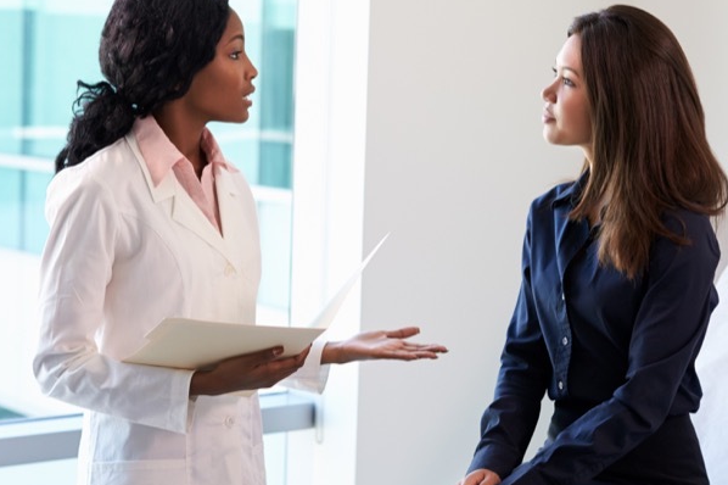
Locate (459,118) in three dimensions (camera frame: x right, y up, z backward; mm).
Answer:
(232, 300, -3079)

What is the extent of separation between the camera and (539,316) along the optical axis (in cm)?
208

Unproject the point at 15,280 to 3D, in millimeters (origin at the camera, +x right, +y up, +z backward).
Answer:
(-728, -80, -2608)

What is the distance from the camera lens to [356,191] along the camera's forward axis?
2.93m

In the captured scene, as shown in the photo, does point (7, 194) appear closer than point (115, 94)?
No

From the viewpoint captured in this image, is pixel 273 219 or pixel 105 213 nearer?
pixel 105 213

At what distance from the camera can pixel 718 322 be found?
2548mm

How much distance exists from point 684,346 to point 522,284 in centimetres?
33

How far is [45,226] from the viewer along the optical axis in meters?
2.66

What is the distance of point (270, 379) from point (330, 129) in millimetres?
1423

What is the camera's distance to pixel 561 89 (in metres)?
2.04

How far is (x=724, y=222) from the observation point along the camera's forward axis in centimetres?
271

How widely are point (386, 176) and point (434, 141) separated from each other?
17 centimetres

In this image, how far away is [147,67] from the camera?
1.70 metres

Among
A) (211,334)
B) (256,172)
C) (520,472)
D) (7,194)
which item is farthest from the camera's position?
(256,172)

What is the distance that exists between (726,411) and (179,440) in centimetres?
116

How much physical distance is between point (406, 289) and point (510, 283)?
356 mm

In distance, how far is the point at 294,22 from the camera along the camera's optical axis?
3046 mm

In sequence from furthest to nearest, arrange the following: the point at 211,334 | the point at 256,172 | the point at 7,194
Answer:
the point at 256,172, the point at 7,194, the point at 211,334

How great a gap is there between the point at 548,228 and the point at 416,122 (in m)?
0.94

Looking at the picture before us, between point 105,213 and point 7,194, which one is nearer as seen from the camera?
point 105,213

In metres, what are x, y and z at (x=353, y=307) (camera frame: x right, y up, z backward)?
(-0.02, -0.15, -2.94)

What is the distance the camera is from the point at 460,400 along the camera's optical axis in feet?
10.3
